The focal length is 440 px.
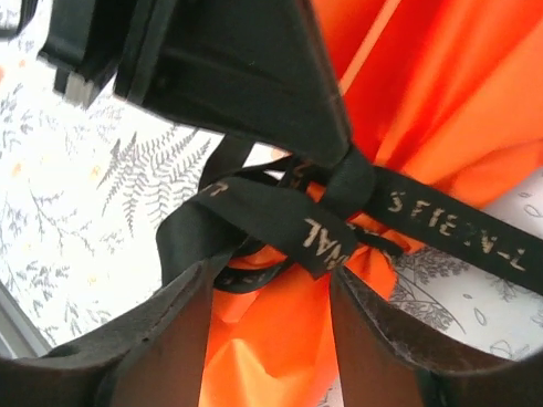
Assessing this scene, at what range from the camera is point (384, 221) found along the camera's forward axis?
19.9cm

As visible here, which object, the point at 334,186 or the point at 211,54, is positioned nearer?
the point at 211,54

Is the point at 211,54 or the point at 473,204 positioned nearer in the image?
the point at 211,54

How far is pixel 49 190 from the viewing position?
0.403m

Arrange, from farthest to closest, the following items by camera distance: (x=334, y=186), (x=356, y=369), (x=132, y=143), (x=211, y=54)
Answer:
(x=132, y=143) → (x=334, y=186) → (x=211, y=54) → (x=356, y=369)

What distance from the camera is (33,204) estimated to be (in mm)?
407

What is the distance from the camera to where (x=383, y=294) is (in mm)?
207

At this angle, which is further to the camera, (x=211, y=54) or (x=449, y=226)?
(x=449, y=226)

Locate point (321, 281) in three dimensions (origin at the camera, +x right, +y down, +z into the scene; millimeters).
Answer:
(23, 36, 201)

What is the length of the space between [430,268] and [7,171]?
0.421 metres

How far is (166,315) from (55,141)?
0.385 m

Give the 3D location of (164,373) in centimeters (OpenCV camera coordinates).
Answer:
(-2.1, 3.4, 8.6)

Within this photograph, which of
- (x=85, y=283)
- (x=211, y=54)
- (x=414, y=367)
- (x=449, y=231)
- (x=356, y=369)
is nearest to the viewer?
(x=414, y=367)

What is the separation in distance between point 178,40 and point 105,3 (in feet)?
0.080

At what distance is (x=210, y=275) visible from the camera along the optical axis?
14.4 cm

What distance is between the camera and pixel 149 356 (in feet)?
0.249

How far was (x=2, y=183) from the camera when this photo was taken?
0.443 metres

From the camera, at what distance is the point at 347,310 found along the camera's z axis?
11.1 centimetres

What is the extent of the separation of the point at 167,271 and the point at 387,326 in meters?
0.126

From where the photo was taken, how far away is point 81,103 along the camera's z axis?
4.83 inches

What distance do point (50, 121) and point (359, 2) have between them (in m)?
0.344

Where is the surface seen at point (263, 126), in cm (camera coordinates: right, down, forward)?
(-0.3, -2.8, 16.1)

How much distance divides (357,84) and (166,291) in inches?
5.53
